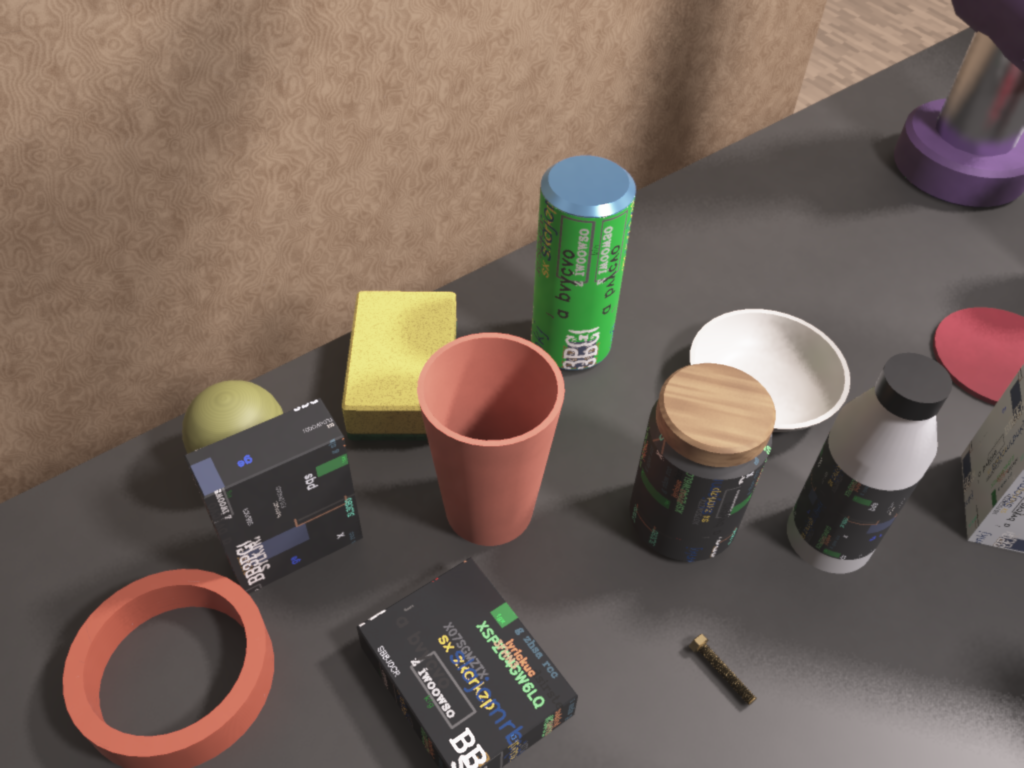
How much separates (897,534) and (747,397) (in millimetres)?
151

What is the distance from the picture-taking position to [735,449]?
431 mm

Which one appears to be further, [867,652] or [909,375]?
[867,652]

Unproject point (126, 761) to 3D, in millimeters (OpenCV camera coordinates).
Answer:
(-176, 172, 421)

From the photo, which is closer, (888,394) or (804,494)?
(888,394)

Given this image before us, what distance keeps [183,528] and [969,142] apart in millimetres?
619

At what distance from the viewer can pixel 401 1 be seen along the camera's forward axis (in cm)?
81.4

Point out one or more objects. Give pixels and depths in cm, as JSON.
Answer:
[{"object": "box", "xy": [466, 671], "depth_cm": 44.0}]

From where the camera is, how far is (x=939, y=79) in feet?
2.74

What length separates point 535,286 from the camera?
22.29 inches

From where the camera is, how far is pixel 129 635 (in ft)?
1.55

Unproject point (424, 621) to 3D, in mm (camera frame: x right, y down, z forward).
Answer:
(-43, 117, 456)

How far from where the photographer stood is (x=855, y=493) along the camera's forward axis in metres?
0.45

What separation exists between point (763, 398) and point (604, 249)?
12.8 cm

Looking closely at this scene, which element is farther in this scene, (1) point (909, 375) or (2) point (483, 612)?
(2) point (483, 612)

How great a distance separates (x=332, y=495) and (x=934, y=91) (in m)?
0.67

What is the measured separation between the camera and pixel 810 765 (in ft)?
1.45

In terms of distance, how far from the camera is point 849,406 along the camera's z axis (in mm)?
450
